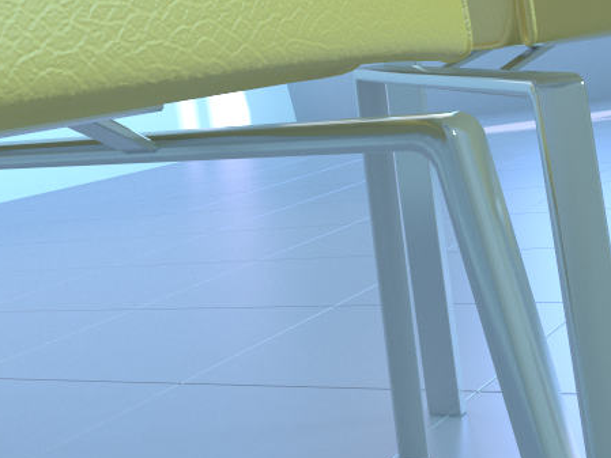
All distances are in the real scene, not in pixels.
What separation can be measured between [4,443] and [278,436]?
0.29 meters

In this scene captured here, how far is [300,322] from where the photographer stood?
5.35 ft

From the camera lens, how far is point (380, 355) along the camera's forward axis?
1397 millimetres

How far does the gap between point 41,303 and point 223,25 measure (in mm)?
1886

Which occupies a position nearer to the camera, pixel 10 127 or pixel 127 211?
pixel 10 127

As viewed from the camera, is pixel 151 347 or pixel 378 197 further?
pixel 151 347

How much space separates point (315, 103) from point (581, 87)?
572 centimetres

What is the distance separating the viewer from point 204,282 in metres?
2.06

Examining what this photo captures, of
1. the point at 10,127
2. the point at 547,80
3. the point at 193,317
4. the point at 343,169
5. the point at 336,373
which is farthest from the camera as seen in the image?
the point at 343,169

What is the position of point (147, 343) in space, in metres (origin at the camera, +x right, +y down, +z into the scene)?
(-0.21, 0.15, 1.62)

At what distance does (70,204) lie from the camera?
3.99 m

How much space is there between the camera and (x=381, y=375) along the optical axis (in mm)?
1307

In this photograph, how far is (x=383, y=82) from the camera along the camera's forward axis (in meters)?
0.85

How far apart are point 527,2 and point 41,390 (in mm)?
1003

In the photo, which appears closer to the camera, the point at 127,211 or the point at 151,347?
the point at 151,347

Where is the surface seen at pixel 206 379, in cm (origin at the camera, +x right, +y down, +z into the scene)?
(-11, 17, 138)

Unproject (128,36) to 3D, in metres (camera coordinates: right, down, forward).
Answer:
(-0.03, -0.03, 0.20)

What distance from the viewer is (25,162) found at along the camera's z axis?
46 centimetres

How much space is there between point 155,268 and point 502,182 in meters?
1.01

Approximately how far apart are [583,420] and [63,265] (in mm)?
2037

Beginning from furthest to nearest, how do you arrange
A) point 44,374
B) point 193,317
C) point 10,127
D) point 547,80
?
point 193,317
point 44,374
point 547,80
point 10,127

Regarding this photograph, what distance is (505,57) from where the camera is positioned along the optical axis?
18.9 ft

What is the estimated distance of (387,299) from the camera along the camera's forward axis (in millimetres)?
971
